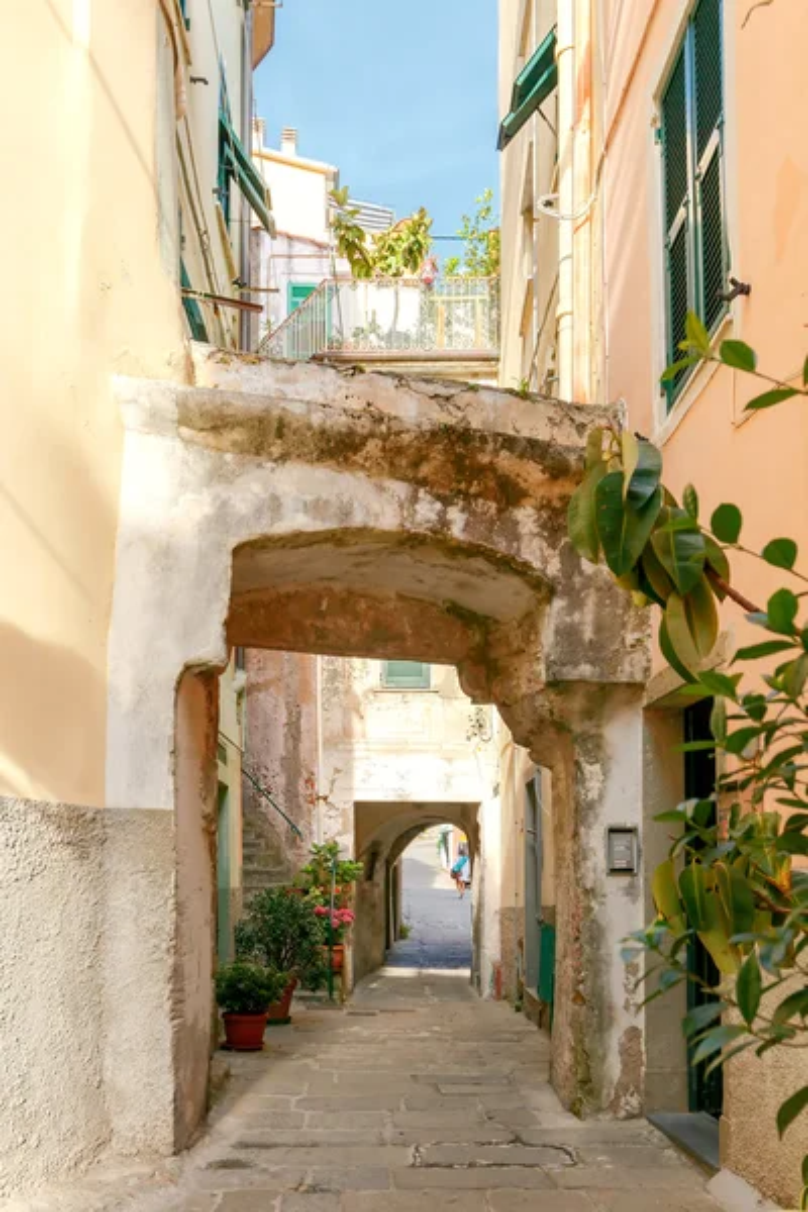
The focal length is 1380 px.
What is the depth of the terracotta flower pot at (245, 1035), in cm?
962.5
